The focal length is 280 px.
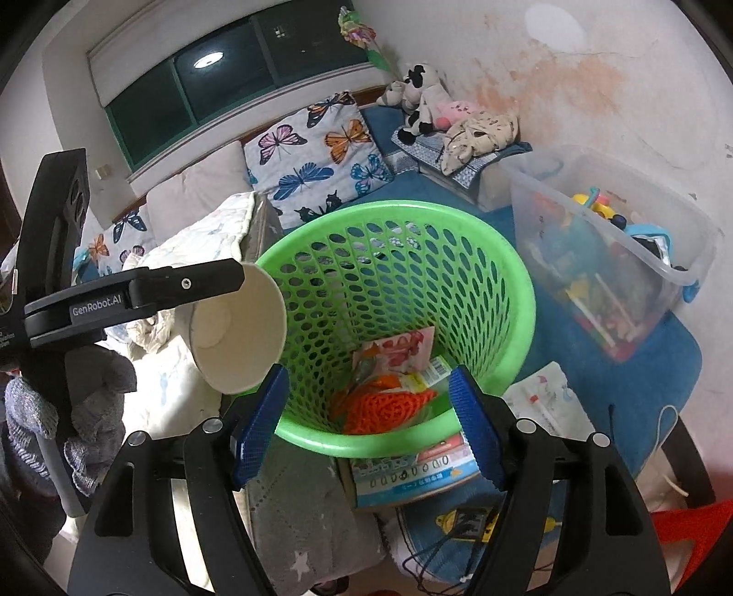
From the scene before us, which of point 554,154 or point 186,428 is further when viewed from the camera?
point 554,154

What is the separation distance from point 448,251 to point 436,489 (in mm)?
292

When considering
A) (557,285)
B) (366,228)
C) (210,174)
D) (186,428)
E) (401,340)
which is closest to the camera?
(186,428)

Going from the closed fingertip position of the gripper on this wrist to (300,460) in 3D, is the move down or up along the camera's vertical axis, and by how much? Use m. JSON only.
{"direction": "down", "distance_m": 0.118}

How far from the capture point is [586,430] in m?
0.306

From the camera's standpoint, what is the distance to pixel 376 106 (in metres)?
1.117

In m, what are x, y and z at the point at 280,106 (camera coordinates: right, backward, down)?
(-0.605, -1.552, -1.299)

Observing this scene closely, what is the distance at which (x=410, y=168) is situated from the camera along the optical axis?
4.095 feet

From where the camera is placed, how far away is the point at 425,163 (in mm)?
1060

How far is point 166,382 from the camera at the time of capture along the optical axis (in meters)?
0.212

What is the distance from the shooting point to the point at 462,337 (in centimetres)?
35.9

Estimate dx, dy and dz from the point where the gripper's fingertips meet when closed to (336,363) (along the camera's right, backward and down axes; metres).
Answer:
(-0.049, -0.288, 0.065)

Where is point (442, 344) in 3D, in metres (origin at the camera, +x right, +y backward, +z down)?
(0.111, -0.410, 0.074)

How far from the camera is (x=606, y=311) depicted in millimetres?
357

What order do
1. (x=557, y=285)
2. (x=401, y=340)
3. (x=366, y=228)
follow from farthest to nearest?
(x=557, y=285), (x=401, y=340), (x=366, y=228)

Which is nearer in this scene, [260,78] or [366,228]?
[366,228]

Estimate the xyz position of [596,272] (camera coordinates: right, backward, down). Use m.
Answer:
(0.376, -0.355, -0.039)

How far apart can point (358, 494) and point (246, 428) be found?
337 millimetres

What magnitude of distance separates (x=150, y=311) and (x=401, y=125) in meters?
1.379

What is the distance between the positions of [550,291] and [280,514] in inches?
23.45

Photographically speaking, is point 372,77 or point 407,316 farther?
point 372,77

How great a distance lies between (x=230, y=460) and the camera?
0.206 feet

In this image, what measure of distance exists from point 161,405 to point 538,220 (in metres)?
0.627

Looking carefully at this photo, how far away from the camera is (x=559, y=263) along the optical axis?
0.446 m

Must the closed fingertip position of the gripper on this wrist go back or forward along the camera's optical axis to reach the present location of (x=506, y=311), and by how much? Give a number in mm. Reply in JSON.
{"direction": "forward", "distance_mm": 89}

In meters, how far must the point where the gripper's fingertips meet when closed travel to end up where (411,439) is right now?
0.050

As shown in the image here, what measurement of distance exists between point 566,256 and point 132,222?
65.93 inches
